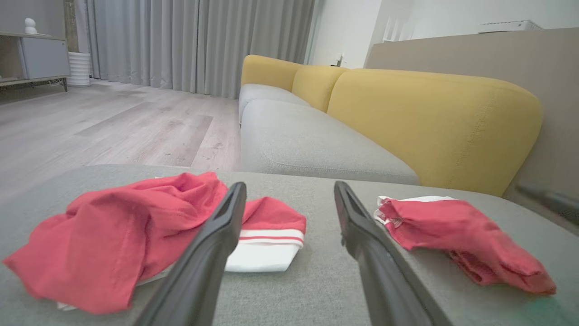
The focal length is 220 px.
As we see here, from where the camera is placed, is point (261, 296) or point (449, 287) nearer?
point (261, 296)

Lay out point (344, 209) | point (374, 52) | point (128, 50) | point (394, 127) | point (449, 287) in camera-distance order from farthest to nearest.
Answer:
point (128, 50) → point (374, 52) → point (394, 127) → point (449, 287) → point (344, 209)

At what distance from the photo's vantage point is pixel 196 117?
2.108 metres

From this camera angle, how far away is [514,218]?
45.9 centimetres

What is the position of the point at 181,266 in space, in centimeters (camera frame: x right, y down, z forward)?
(-3.1, 2.7, 6.3)

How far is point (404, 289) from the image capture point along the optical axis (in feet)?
0.193

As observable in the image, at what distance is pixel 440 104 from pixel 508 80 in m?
0.356

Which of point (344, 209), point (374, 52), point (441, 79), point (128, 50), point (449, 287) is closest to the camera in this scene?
point (344, 209)

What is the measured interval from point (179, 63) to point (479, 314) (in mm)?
3841

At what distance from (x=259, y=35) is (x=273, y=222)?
3.659 m

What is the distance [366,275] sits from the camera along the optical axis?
0.242 feet

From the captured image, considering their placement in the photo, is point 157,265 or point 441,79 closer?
point 157,265

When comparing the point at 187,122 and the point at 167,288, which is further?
the point at 187,122

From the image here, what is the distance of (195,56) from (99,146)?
2.501 meters

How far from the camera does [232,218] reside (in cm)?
8.3

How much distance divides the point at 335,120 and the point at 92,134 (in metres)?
1.491

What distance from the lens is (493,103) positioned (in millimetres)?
630

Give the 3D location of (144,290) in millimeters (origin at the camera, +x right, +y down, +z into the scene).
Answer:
(-122, 98, 180)

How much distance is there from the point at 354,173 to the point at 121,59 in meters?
3.746

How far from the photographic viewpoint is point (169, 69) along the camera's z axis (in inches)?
123.83

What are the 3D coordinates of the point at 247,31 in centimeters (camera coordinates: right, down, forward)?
(-61.9, -206.5, 315.8)

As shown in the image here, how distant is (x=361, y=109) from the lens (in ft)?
4.017

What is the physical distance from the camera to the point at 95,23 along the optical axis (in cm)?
270.8
